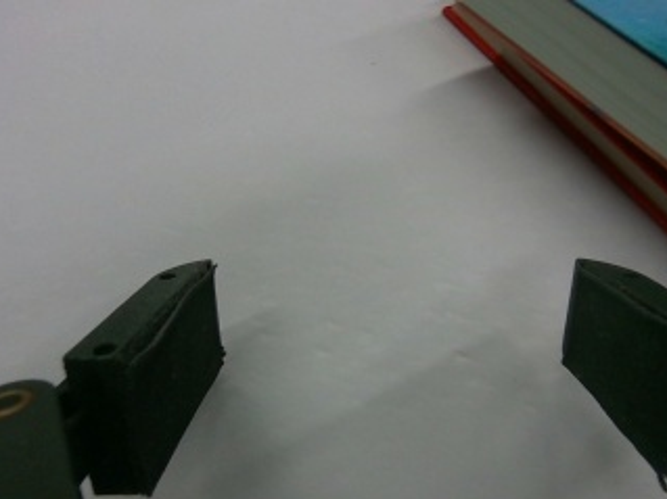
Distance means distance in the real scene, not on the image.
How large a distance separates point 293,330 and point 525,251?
6.9 centimetres

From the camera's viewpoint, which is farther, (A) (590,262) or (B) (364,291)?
(B) (364,291)

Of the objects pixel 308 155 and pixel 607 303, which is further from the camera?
pixel 308 155

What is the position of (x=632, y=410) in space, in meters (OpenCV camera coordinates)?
(0.048, 0.026, 0.070)

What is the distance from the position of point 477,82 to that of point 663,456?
134 mm

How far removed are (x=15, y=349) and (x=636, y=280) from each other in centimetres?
13.5

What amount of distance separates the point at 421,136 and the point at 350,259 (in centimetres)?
5.2

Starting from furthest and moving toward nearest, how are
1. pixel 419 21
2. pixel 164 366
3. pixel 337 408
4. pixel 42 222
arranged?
pixel 419 21 → pixel 42 222 → pixel 337 408 → pixel 164 366

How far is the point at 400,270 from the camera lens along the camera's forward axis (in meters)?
0.123

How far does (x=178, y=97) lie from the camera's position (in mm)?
156

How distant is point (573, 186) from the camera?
0.138 metres

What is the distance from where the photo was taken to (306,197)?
136mm

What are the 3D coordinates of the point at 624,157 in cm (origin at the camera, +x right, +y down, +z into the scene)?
(8.9, -2.8, 13.3)

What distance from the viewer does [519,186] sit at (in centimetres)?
13.8

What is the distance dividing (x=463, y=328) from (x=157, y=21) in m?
0.160

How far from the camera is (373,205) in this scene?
13.4 centimetres

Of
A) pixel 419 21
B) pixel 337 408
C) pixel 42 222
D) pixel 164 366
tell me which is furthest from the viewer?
pixel 419 21

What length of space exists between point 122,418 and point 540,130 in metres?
0.147

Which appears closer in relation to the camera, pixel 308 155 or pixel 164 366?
pixel 164 366

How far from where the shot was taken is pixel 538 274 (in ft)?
0.403

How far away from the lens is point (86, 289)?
0.120m

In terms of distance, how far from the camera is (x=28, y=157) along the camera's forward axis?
14.1cm

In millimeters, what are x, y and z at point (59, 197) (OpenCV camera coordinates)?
(-79, -15, 134)
